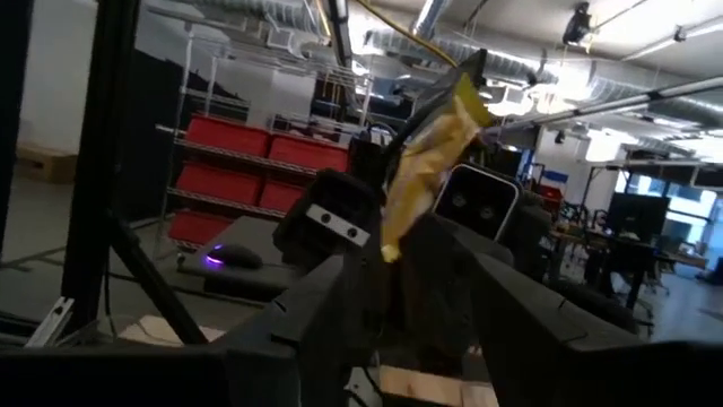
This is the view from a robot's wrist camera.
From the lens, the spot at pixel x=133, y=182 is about 2.84 m away.
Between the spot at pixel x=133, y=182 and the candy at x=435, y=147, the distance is 3.27 m.
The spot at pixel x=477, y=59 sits 0.78 m from the camera.
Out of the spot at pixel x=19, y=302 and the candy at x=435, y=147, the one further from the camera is the spot at pixel x=19, y=302.
